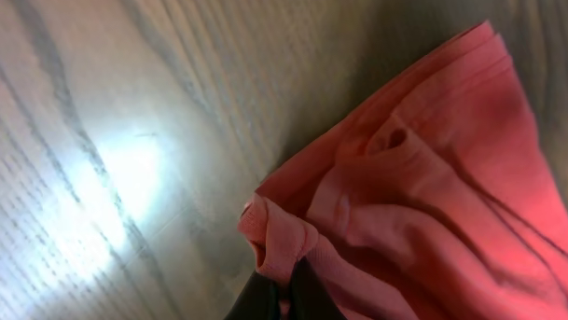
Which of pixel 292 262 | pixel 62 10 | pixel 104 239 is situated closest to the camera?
pixel 292 262

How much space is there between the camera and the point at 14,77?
14.8cm

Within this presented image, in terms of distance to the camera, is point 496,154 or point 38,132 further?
point 496,154

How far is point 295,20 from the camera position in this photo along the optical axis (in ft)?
0.527

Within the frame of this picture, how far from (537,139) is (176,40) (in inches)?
8.98

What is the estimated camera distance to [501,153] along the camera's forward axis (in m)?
0.188

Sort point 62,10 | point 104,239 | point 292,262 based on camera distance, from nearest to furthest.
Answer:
point 292,262 < point 62,10 < point 104,239

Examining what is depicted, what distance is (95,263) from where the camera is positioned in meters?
0.171

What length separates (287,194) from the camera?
173 mm

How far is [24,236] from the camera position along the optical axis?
163mm

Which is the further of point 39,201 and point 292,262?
point 39,201

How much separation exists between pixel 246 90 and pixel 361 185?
84 millimetres

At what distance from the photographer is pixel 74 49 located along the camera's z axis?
14.9 centimetres

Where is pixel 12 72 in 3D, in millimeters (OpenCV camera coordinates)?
(-133, -43, 148)

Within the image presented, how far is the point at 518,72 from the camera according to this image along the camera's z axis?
18.4 cm

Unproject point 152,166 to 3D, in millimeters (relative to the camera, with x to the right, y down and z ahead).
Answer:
(-72, 4, 165)

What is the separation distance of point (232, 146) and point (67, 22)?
0.100m

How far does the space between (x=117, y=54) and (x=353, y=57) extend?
4.86 inches

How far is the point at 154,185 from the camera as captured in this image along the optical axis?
0.549 ft

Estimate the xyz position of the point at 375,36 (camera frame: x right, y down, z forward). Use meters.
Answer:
(0.051, -0.069, 0.168)

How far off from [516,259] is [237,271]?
181mm

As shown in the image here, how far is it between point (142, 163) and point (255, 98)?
7.1 centimetres

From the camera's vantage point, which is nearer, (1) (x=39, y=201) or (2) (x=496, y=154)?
(1) (x=39, y=201)
